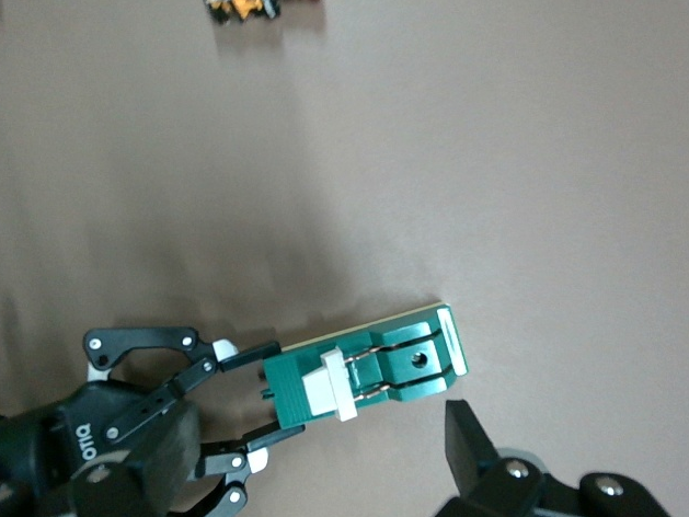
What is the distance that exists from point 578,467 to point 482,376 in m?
0.088

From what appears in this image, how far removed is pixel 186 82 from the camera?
289 millimetres

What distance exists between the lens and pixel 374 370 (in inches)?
9.80

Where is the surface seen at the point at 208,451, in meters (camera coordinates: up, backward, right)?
(-0.114, -0.249, -0.080)

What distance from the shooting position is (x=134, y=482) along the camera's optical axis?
10.7cm

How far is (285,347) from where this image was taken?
282 mm

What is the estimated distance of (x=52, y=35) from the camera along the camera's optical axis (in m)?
0.292

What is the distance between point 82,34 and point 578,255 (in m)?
0.370

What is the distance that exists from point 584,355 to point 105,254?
0.329 meters

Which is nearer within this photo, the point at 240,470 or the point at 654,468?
the point at 240,470

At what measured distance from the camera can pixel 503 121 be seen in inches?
11.17

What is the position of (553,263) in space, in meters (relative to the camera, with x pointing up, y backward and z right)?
(-0.003, -0.281, 0.140)

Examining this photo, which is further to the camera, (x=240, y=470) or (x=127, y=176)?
(x=127, y=176)

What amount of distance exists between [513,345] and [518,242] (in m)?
0.069

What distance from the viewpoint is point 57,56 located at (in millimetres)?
291

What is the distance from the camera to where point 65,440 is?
0.222m

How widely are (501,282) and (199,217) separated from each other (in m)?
0.206

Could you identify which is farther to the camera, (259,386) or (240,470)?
(259,386)

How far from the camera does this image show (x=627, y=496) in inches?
3.59

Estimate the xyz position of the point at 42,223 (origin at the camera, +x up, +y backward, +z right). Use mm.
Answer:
(24, -288, -206)

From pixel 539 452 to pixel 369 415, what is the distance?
11.6 centimetres
